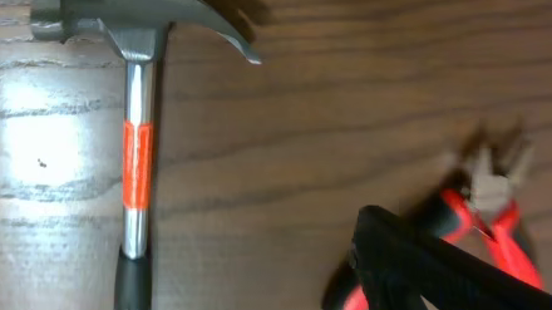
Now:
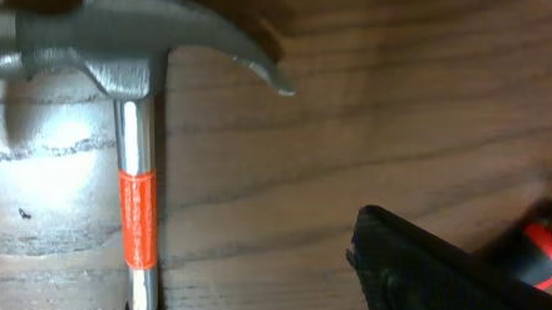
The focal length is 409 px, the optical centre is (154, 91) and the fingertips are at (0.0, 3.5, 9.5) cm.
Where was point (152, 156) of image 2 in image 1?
[152, 111]
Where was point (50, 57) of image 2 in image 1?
[83, 24]
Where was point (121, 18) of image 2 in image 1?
out of view
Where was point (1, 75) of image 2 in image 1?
[43, 38]
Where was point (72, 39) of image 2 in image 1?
[100, 12]
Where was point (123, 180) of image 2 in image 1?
[127, 129]
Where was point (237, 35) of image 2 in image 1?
[220, 18]
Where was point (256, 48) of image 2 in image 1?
[234, 30]
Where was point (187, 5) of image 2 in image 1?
out of view
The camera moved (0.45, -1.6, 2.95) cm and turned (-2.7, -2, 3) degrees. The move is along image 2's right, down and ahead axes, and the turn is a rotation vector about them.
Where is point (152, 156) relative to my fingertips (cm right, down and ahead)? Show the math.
In image 1: (152, 111)
Lens distortion: small
With the camera's turn undone = (152, 111) rotated by (2.7, 2, -3) degrees = (167, 91)
Shift in y = 91 − 156 = -65 px
Pixels from centre = 91 − 91 = 0 px
Depth = (focal length × move down − pixels from centre × move ahead) / shift = (409 × (-1.6) − 0 × 2.95) / (-65) = (-654.4 − 0) / (-65) = -654.4 / (-65) = 10.1 cm
Right of the camera = (x − centre x) × depth / focal length = (152 − 154) × 10.1 / 409 = 0.0 cm
Down from the camera = (y − centre y) × depth / focal length = (156 − 91) × 10.1 / 409 = 1.6 cm
Offset = (right, down, depth) − fingertips = (0.0, 1.6, 10.1) − (0.0, 3.5, 9.5) = (0.0, -1.9, 0.6) cm
Between the fingers? maybe
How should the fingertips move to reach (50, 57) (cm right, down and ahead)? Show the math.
In image 1: (83, 24)
Lens distortion: small
With the camera's turn undone = (83, 24) rotated by (2.7, 2, -3) degrees = (93, 8)
Shift in y = 8 − 57 = -49 px
Pixels from centre = 8 − 91 = -83 px
Depth = (focal length × move down − pixels from centre × move ahead) / shift = (409 × (-1.6) − (-83) × 2.95) / (-49) = (-654.4 − (-244.85)) / (-49) = -409.55 / (-49) = 8.4 cm
Right of the camera = (x − centre x) × depth / focal length = (50 − 154) × 8.4 / 409 = -2.1 cm
Down from the camera = (y − centre y) × depth / focal length = (57 − 91) × 8.4 / 409 = -0.7 cm
Offset = (right, down, depth) − fingertips = (-2.1, -0.7, 8.4) − (0.0, 3.5, 9.5) = (-2.1, -4.2, -1.1) cm
Between the fingers? no
